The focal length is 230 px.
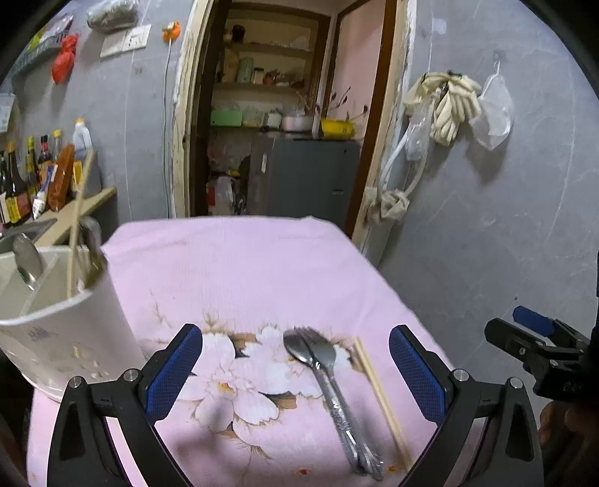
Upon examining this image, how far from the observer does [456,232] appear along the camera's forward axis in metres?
0.605

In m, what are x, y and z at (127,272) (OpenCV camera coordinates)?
(-0.232, 0.015, 0.255)

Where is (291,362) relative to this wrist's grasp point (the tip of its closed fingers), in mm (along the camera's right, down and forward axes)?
(-4, 64, 78)

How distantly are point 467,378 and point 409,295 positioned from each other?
87.6 cm

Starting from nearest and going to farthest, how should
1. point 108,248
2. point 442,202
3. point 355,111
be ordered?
point 108,248, point 442,202, point 355,111

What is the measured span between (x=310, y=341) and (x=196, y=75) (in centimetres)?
79.4

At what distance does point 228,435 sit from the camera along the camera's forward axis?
13.5 cm

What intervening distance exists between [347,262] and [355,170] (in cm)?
98.5

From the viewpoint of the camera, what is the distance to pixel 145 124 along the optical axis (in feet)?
1.608

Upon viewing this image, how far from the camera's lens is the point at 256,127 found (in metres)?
1.642

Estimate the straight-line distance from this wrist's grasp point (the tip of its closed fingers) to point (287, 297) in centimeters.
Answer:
15.8

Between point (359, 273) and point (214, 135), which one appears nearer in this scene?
point (359, 273)

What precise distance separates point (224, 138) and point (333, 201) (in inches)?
44.00

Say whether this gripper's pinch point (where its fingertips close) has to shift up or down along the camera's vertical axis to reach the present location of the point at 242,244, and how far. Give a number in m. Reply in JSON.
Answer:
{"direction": "up", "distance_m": 0.061}

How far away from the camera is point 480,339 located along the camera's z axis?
50.2 centimetres

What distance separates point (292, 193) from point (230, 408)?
1102 mm

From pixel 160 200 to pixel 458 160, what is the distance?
0.984 metres

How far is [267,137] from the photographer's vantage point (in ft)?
3.453

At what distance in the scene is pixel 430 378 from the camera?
66 millimetres

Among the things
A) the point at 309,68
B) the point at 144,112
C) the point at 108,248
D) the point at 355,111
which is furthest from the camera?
the point at 309,68

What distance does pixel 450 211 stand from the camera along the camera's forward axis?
0.621 m

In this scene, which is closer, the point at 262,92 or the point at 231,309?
the point at 231,309

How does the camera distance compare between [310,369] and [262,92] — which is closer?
[310,369]

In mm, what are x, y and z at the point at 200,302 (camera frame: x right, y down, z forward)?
(-112, 49, 252)

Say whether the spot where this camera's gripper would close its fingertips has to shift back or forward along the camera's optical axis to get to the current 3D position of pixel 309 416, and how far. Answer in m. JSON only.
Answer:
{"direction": "forward", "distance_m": 0.031}

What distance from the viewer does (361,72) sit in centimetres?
101.0

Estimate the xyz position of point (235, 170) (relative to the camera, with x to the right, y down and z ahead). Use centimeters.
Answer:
(-47.9, -71.4, 168.2)
